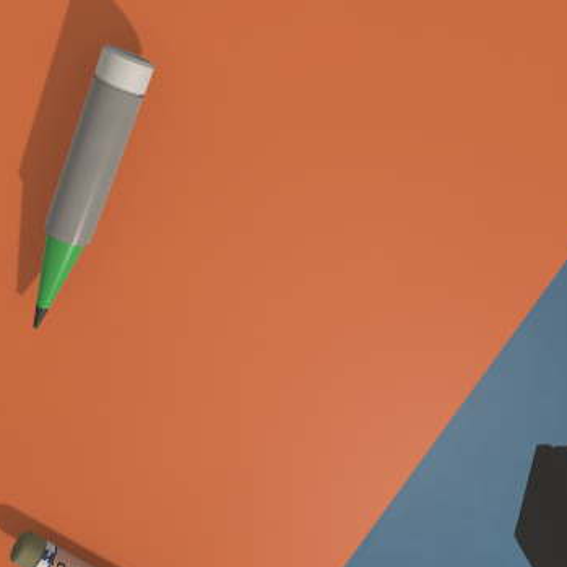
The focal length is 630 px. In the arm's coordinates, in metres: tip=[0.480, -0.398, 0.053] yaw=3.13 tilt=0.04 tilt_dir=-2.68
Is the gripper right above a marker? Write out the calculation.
Marker: pixel (91, 166)
Where the gripper would land: (191, 222)
Offset right in the picture: about -0.028 m
Offset up in the picture: about 0.025 m
Picture right, in the arm's axes = (cos(yaw), sin(yaw)) = (cos(3.13), sin(3.13)) = (-1.000, 0.012)
Picture up, in the arm's axes = (-sin(yaw), cos(yaw)) = (-0.012, -1.000)
Move = offset right * picture right + offset up * picture up = -0.028 * (-1.000, 0.012) + 0.025 * (-0.012, -1.000) = (0.028, -0.025) m
Target = tip + move = (0.480, -0.398) + (0.028, -0.025) = (0.508, -0.423) m
Distance to move = sqrt(0.028^2 + (-0.025)^2) = 0.038 m
Lined up (within 0.02 m)? 0.038 >= 0.02, so no
